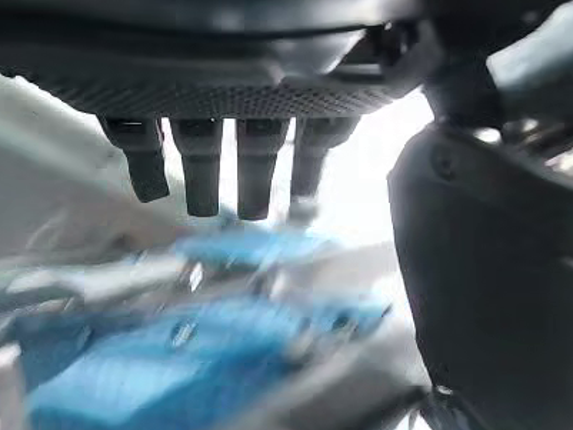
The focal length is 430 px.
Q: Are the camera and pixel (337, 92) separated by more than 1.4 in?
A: yes
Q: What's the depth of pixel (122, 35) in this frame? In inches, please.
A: 2.3
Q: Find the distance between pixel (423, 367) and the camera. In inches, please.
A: 5.7
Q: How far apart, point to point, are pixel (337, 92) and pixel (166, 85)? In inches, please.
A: 1.1
